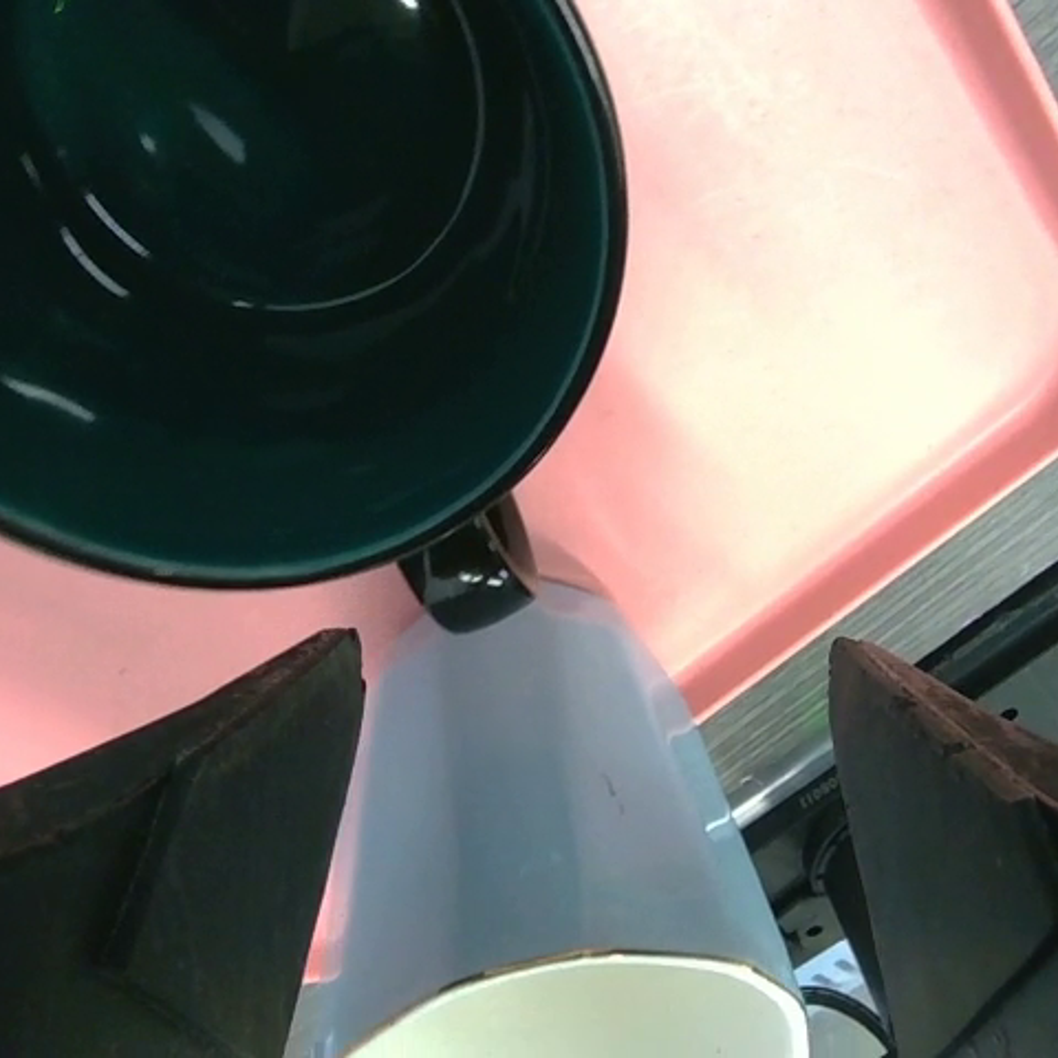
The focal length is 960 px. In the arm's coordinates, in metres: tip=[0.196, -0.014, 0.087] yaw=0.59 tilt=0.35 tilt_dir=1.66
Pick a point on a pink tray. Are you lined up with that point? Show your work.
Pink tray: at (871, 347)
Going straight down, the gripper lands at: (537, 432)
Offset right in the image ≈ 0.077 m
Offset up in the image ≈ 0.015 m
Image right, in the arm's axes = (cos(yaw), sin(yaw)) = (cos(0.59), sin(0.59)) = (0.831, 0.556)
Image up, in the arm's axes = (-sin(yaw), cos(yaw)) = (-0.556, 0.831)
Move = offset right · image right + offset up · image up = 0.077 · (0.831, 0.556) + 0.015 · (-0.556, 0.831) = (0.056, 0.055) m
Target = tip + move = (0.196, -0.014) + (0.056, 0.055) = (0.252, 0.041) m
Length of the move = √(0.056² + 0.055²) = 0.078 m
Lined up (within 0.02 m)? 0.078 ≥ 0.02, so no
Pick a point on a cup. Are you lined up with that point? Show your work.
Cup: at (552, 926)
Going straight down, the gripper lands at: (537, 432)
Offset right in the image ≈ -0.011 m
Offset up in the image ≈ -0.026 m
Image right, in the arm's axes = (cos(yaw), sin(yaw)) = (cos(0.59), sin(0.59)) = (0.831, 0.556)
Image up, in the arm's axes = (-sin(yaw), cos(yaw)) = (-0.556, 0.831)
Move = offset right · image right + offset up · image up = -0.011 · (0.831, 0.556) + (-0.026) · (-0.556, 0.831) = (0.005, -0.028) m
Target = tip + move = (0.196, -0.014) + (0.005, -0.028) = (0.201, -0.042) m
Length of the move = √(0.005² + (-0.028)²) = 0.028 m
Lined up (within 0.02 m)? 0.028 ≥ 0.02, so no
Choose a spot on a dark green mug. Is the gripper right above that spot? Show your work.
Dark green mug: at (170, 254)
Going straight down, the gripper lands at: (537, 432)
Offset right in the image ≈ -0.065 m
Offset up in the image ≈ 0.046 m
Image right, in the arm's axes = (cos(yaw), sin(yaw)) = (cos(0.59), sin(0.59)) = (0.831, 0.556)
Image up, in the arm's axes = (-sin(yaw), cos(yaw)) = (-0.556, 0.831)
Move = offset right · image right + offset up · image up = -0.065 · (0.831, 0.556) + 0.046 · (-0.556, 0.831) = (-0.080, 0.002) m
Target = tip + move = (0.196, -0.014) + (-0.080, 0.002) = (0.116, -0.012) m
Length of the move = √((-0.080)² + 0.002²) = 0.080 m
Lined up (within 0.02 m)? 0.080 ≥ 0.02, so no
